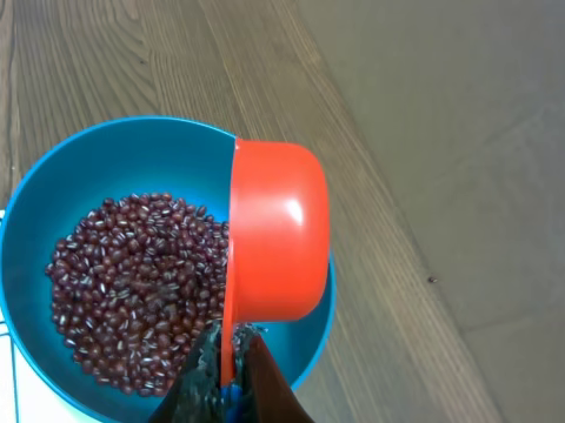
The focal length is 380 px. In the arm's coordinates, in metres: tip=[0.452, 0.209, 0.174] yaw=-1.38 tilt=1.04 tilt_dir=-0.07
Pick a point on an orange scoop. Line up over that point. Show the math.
Orange scoop: at (278, 264)
Spot straight below the gripper: (136, 396)
Gap right in the picture ≈ 0.009 m
Gap up in the picture ≈ 0.022 m
Picture right, in the arm's axes = (cos(yaw), sin(yaw)) = (cos(-1.38), sin(-1.38)) = (0.190, -0.982)
Picture up, in the arm's axes = (-sin(yaw), cos(yaw)) = (0.982, 0.190)
Move = gap right × picture right + gap up × picture up = 0.009 × (0.190, -0.982) + 0.022 × (0.982, 0.190) = (0.023, -0.005) m
Goal = tip + move = (0.452, 0.209) + (0.023, -0.005) = (0.475, 0.204) m
Length of the move = √(0.023² + (-0.005)²) = 0.024 m
Lined up to begin with (within 0.02 m)? 0.024 ≥ 0.02, so no
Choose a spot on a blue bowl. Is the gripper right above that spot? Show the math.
Blue bowl: at (152, 153)
Spot straight below the gripper: (136, 396)
Gap right in the picture ≈ -0.015 m (as if seen from straight overhead; perspective puts the point's pixel right of the landing spot)
Gap up in the picture ≈ 0.136 m
Picture right, in the arm's axes = (cos(yaw), sin(yaw)) = (cos(-1.38), sin(-1.38)) = (0.190, -0.982)
Picture up, in the arm's axes = (-sin(yaw), cos(yaw)) = (0.982, 0.190)
Move = gap right × picture right + gap up × picture up = -0.015 × (0.190, -0.982) + 0.136 × (0.982, 0.190) = (0.131, 0.041) m
Goal = tip + move = (0.452, 0.209) + (0.131, 0.041) = (0.583, 0.250) m
Length of the move = √(0.131² + 0.041²) = 0.137 m
Lined up (within 0.02 m)? 0.137 ≥ 0.02, so no
